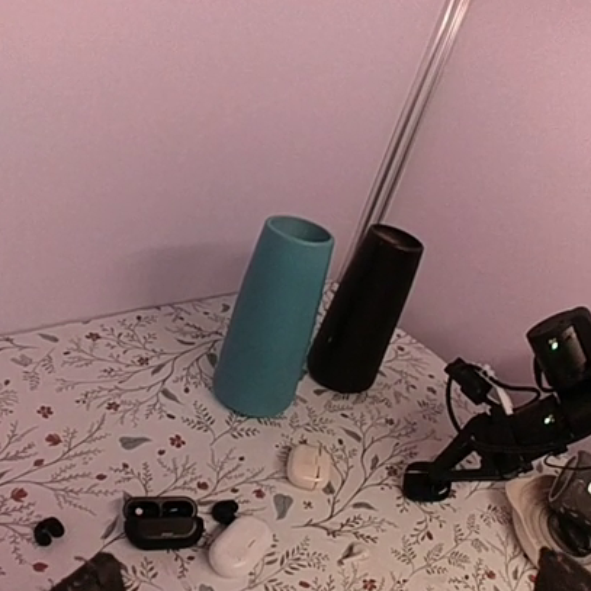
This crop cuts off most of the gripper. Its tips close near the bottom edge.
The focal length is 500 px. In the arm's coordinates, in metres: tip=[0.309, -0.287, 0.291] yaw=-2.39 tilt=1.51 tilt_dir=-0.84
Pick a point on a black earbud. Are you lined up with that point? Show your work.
Black earbud: pixel (48, 530)
Spot straight below the gripper: below the picture
Gap right in the picture ≈ -0.145 m
Gap up in the picture ≈ 0.159 m
Picture right, in the arm's axes = (cos(yaw), sin(yaw)) = (cos(-2.39), sin(-2.39)) = (-0.731, -0.683)
Picture up, in the arm's axes = (-sin(yaw), cos(yaw)) = (0.683, -0.731)
Move = gap right × picture right + gap up × picture up = -0.145 × (-0.731, -0.683) + 0.159 × (0.683, -0.731) = (0.215, -0.017) m
Goal = tip + move = (0.309, -0.287) + (0.215, -0.017) = (0.524, -0.304) m
Length of the move = √(0.215² + (-0.017)²) = 0.216 m
Lined up (within 0.02 m)? 0.216 ≥ 0.02, so no
